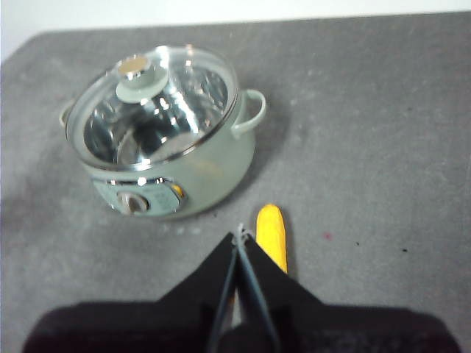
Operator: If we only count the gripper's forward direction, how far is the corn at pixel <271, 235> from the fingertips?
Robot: 25.0 centimetres.
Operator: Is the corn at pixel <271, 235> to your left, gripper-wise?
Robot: No.
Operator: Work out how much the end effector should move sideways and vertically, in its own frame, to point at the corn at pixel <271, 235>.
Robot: Right 3.7 centimetres and down 14.5 centimetres.
